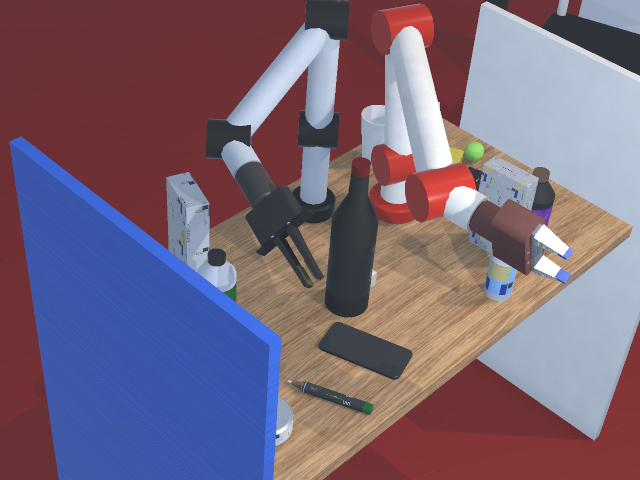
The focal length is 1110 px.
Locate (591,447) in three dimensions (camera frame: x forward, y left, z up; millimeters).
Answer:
(2702, -662, -506)

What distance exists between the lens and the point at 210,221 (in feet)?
10.692

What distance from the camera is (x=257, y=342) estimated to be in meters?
1.344

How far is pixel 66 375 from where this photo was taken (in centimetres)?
184.9

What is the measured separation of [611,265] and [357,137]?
136.4cm

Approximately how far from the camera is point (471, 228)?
1.667m

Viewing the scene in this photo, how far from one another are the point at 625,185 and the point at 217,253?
0.961m

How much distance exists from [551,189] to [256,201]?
1.915ft

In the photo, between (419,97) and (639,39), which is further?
(639,39)

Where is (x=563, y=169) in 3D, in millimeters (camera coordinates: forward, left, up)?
(2408, -529, 153)

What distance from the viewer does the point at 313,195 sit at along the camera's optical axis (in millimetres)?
2051

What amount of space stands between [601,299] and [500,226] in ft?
3.224

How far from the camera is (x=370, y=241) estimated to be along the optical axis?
1.794m

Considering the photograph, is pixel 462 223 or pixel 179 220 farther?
pixel 179 220

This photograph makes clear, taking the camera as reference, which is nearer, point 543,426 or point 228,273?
point 228,273

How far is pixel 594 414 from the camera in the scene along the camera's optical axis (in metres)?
2.678

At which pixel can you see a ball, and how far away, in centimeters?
[474, 151], 223.2 centimeters

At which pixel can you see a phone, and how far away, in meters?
(366, 350), 1.825 meters

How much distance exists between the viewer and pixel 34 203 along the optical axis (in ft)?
5.364
